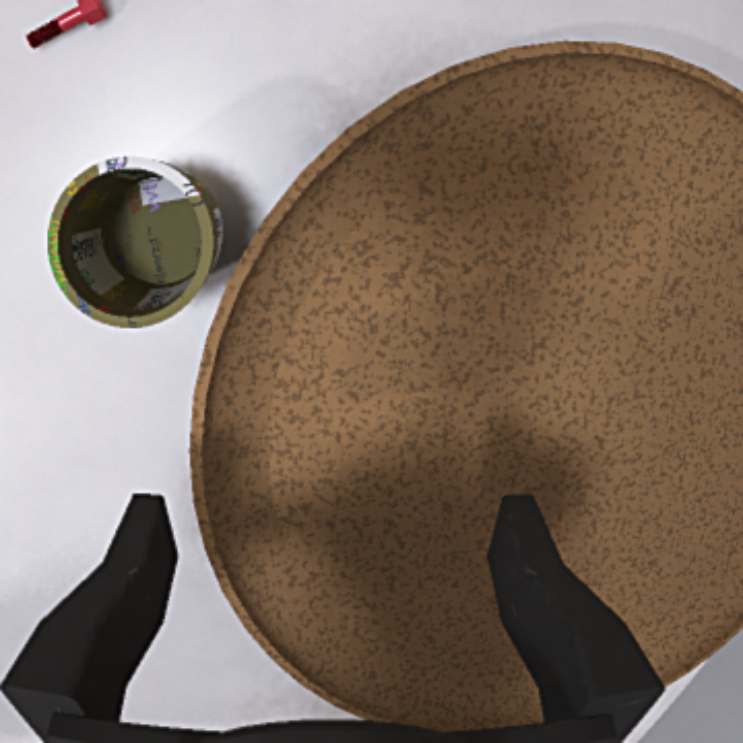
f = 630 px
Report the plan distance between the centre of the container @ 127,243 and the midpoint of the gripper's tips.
approximately 8.3 cm
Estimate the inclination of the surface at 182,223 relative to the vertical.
approximately 90 degrees
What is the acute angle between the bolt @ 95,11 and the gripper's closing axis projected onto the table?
approximately 22 degrees
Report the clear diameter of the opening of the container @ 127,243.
approximately 3.7 cm
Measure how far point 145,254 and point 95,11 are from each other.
approximately 7.9 cm
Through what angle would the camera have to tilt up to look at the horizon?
approximately 71 degrees
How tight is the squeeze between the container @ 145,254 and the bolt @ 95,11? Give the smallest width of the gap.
approximately 5.0 cm
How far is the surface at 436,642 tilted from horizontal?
approximately 0 degrees
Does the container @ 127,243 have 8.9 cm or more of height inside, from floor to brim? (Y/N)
N
